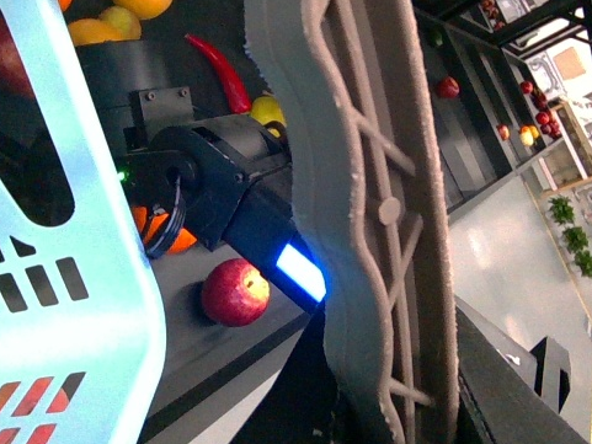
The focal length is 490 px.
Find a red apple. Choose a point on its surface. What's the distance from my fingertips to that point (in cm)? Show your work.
Where the fingertips would meet: at (378, 284), depth ≈ 10.2 cm
Red apple: at (235, 293), depth ≈ 55.3 cm
Ahead = object depth - fingertip depth = 55.3 - 10.2 = 45.1 cm
Right of the fingertips ≈ -12.1 cm
Down from the fingertips ≈ 10.5 cm
Straight-line distance = sqrt(ahead^2 + right^2 + down^2) = sqrt(45.1^2 + (-12.1)^2 + 10.5^2) = 47.9 cm
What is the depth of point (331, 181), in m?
0.06
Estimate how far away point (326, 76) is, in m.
0.06
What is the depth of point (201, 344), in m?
0.56
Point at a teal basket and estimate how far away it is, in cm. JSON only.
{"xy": [53, 322], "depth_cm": 23.4}
